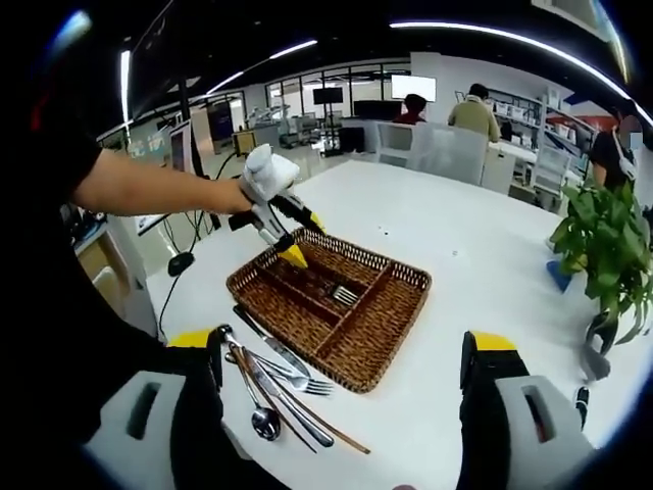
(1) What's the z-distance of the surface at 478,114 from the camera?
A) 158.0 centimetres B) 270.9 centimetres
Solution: A) 158.0 centimetres
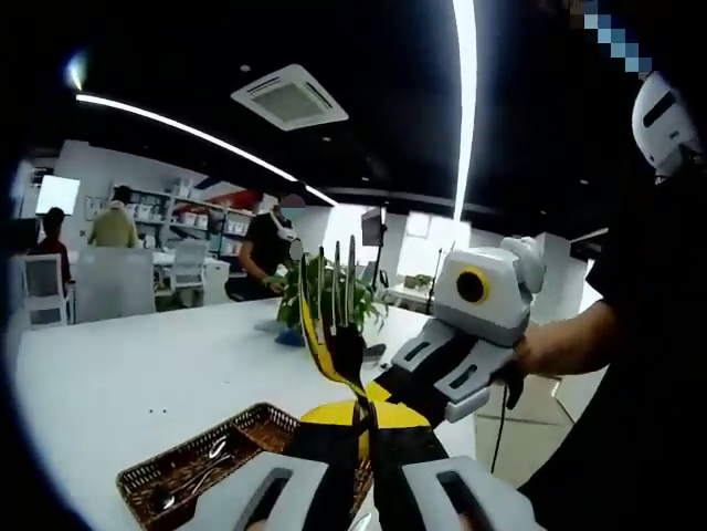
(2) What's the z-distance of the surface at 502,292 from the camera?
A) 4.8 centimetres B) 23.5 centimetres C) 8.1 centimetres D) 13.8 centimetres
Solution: D) 13.8 centimetres
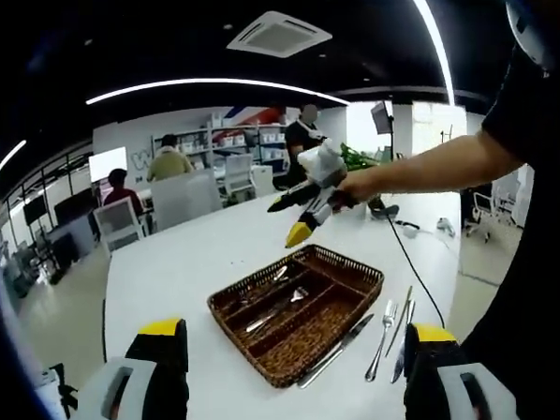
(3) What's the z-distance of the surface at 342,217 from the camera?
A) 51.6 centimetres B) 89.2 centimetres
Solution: B) 89.2 centimetres
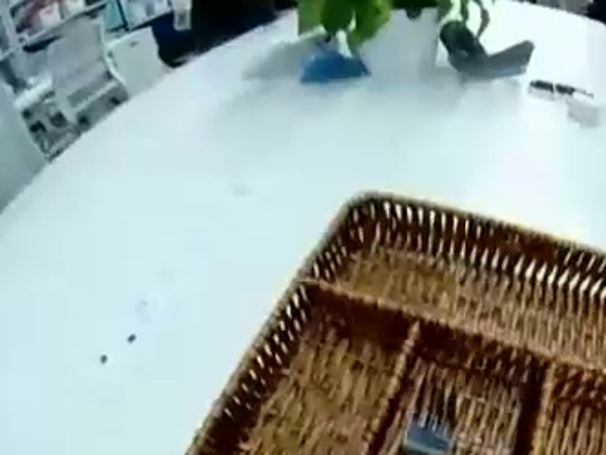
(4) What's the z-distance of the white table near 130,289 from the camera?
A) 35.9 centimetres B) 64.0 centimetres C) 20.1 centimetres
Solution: A) 35.9 centimetres
